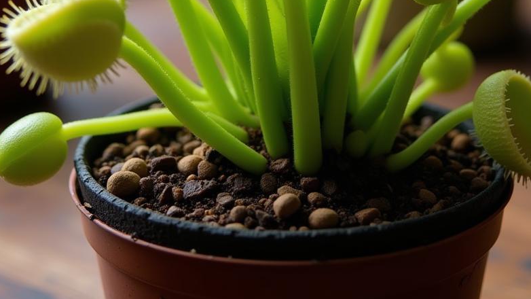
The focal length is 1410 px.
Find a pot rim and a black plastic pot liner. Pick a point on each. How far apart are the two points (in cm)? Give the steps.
Pot rim: at (263, 261), depth ≈ 29.3 cm
Black plastic pot liner: at (278, 238), depth ≈ 29.4 cm
Difference in the image plane ≈ 0.6 cm
Depth difference = 29.4 - 29.3 = 0.1 cm
Distance = √(difference in the image plane² + depth difference²) = √(0.6² + 0.1²) = 0.6 cm
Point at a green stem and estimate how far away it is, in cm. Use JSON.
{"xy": [295, 42], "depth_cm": 31.1}
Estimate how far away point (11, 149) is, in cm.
31.3
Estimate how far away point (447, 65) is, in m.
0.37
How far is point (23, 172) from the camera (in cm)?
31.4
